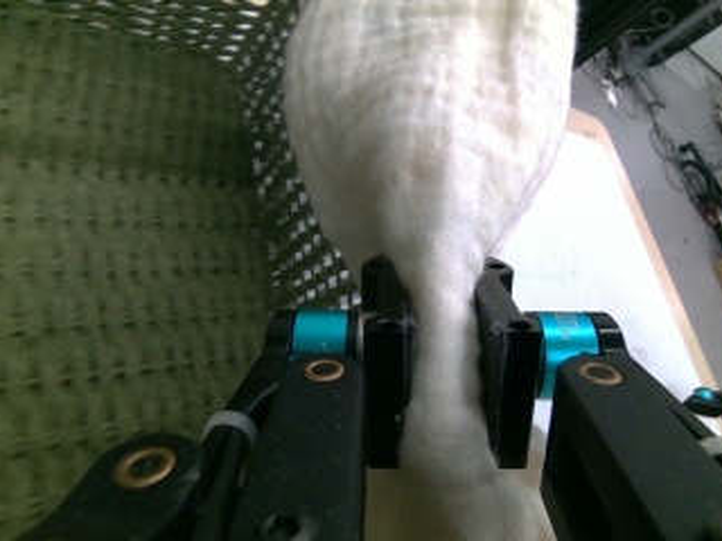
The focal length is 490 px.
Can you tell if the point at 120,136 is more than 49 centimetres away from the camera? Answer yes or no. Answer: No
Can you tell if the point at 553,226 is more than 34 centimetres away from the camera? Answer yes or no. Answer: Yes
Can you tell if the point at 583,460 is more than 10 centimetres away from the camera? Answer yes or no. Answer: No
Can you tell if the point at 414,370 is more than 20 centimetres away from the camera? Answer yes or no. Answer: No
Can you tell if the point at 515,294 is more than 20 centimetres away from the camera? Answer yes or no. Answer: Yes
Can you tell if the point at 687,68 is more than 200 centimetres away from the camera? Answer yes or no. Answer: Yes
